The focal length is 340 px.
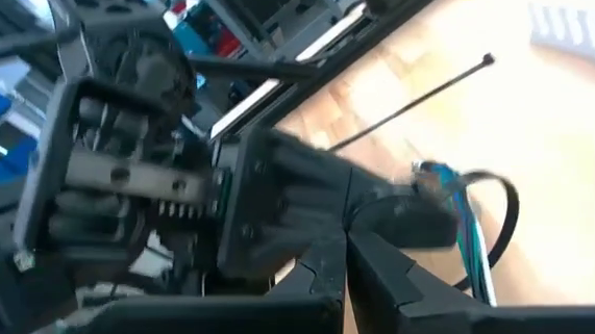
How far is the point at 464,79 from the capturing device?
0.28 meters

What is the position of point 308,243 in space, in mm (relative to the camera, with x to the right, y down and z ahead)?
(4, 29, 127)

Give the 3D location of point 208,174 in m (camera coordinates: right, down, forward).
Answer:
(-0.035, 0.003, 0.136)

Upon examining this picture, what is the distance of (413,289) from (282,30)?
2.75 metres

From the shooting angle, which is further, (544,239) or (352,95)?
(352,95)

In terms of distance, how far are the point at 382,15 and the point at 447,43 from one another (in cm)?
12.3

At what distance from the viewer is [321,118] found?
39.4cm

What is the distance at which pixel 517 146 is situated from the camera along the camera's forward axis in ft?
0.66

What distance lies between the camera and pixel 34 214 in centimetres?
10.1

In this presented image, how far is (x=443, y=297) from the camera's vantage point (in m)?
0.06

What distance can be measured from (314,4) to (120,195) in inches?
104.64

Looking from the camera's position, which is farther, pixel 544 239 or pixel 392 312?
pixel 544 239

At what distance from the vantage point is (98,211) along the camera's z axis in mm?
111

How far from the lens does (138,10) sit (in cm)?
19.9

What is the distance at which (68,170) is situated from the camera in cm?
10.1

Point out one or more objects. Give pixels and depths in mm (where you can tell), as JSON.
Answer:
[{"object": "thin black strip", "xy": [443, 86], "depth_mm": 287}, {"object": "cables", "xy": [467, 239]}]

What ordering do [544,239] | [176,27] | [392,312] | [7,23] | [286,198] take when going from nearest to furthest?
[392,312] < [286,198] < [544,239] < [7,23] < [176,27]

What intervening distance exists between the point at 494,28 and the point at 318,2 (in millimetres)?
2389
